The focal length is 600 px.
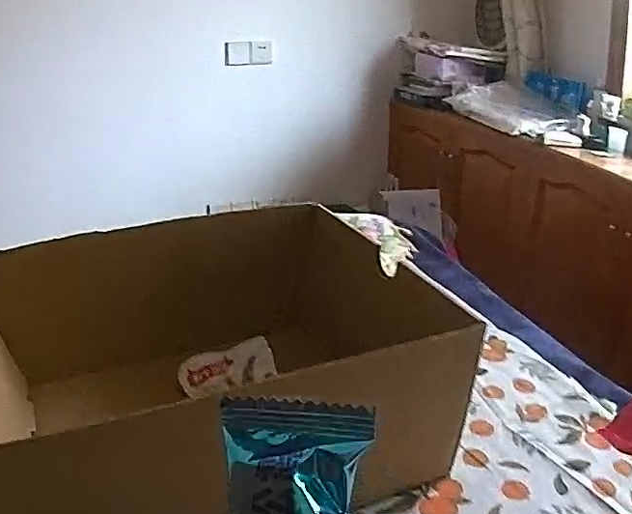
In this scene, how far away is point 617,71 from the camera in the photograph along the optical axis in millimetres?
1772

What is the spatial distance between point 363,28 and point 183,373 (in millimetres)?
2010

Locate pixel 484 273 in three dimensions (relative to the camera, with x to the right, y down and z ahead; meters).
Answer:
(0.583, 0.044, 2.006)

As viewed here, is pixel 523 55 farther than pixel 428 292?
Yes

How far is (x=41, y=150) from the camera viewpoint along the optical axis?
1.82 metres

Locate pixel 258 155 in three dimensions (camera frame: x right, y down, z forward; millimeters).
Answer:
(-210, -384, 2194)

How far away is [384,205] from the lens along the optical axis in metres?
2.23

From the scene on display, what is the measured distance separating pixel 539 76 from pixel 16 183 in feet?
5.99

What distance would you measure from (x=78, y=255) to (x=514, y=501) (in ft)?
1.22

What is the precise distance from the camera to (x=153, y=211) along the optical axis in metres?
2.09

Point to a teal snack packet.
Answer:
(289,490)

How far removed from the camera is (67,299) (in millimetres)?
446

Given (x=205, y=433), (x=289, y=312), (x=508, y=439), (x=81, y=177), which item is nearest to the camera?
(x=205, y=433)

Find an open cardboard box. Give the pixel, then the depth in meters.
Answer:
(193,422), 0.262 meters

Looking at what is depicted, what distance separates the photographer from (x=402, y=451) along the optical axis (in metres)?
0.35

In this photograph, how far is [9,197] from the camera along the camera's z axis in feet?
5.97

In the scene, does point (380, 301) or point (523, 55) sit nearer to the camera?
point (380, 301)

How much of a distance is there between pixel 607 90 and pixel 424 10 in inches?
31.95

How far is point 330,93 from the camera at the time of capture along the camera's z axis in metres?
2.23
